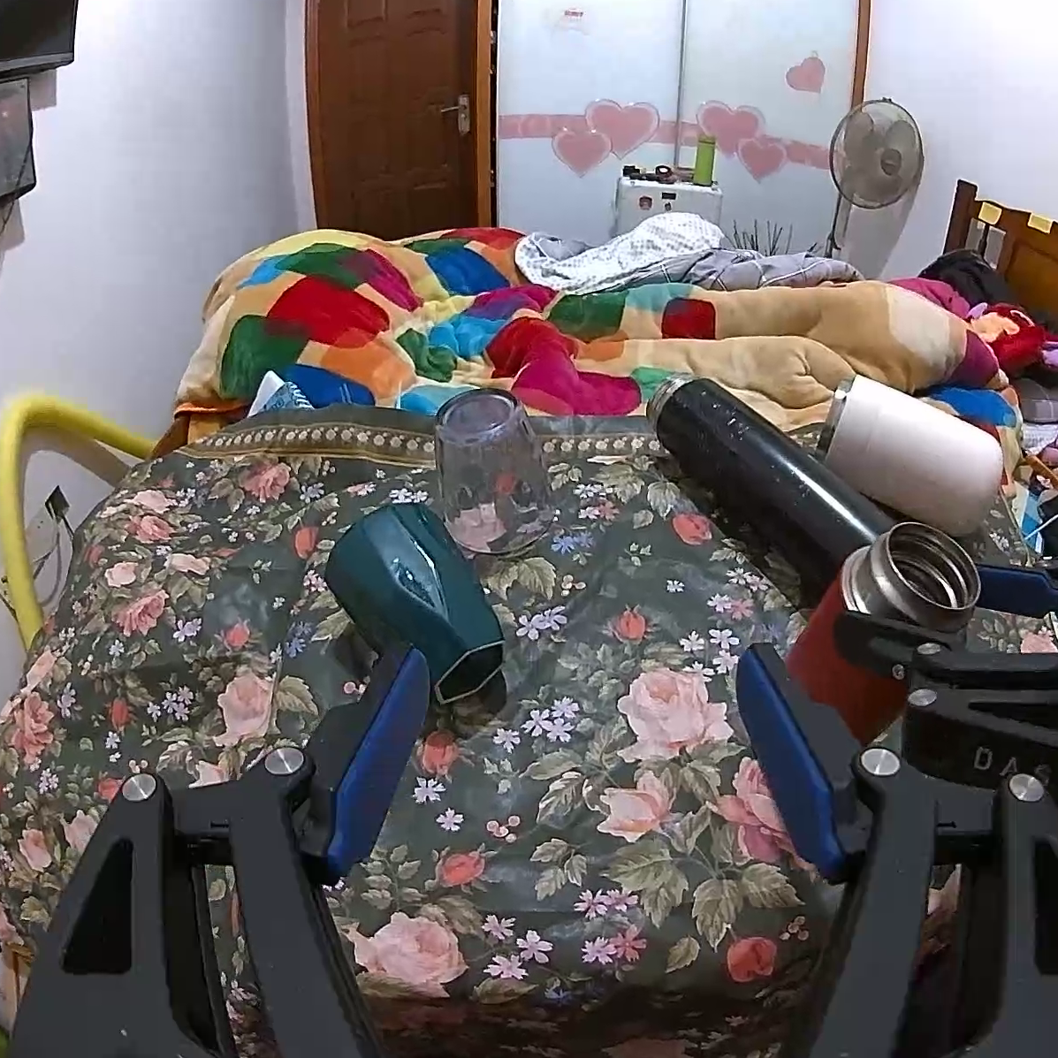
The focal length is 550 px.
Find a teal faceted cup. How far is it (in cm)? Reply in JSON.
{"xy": [424, 599], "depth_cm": 23.5}
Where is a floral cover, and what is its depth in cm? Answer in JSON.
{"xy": [610, 829], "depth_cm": 21.0}
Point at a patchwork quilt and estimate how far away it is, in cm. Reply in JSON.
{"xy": [424, 316], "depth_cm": 79.8}
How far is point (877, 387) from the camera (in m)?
0.339
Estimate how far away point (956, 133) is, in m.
1.123
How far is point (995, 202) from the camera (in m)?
1.027
